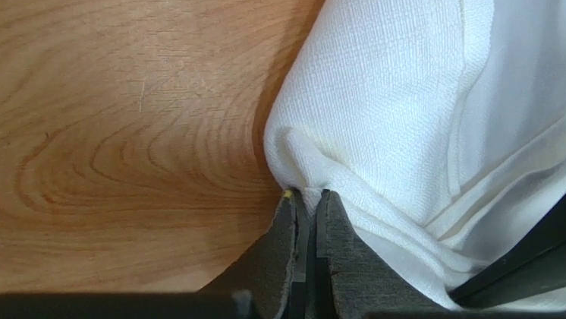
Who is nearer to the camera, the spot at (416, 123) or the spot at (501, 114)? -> the spot at (416, 123)
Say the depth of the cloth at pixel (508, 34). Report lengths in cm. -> 18.8 cm
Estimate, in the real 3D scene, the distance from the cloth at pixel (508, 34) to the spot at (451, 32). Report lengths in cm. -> 4.6 cm
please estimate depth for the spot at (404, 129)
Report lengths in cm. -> 16.3 cm
